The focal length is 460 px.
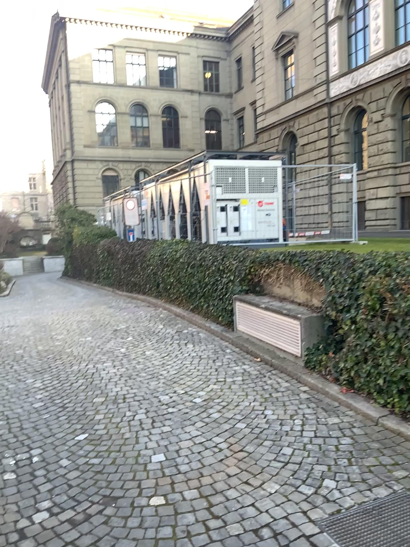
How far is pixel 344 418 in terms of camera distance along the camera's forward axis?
366cm

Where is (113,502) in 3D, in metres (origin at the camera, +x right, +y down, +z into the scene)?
(-0.55, 1.43, 2.77)

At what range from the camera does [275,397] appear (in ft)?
13.8

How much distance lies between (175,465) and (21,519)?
3.28 ft

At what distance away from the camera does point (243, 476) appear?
2959 mm

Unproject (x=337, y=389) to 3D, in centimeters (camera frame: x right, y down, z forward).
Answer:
(124, 112, 422)

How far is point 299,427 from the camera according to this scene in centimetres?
358

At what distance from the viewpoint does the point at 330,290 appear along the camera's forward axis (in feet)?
15.4

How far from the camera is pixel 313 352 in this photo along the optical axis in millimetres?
4742

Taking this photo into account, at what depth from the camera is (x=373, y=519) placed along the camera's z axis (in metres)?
2.48

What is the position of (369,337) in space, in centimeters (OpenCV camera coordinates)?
(144, 61, 396)

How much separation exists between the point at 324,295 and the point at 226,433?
1.95 m

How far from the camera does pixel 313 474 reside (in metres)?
2.92

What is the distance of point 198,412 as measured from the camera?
4.00 metres
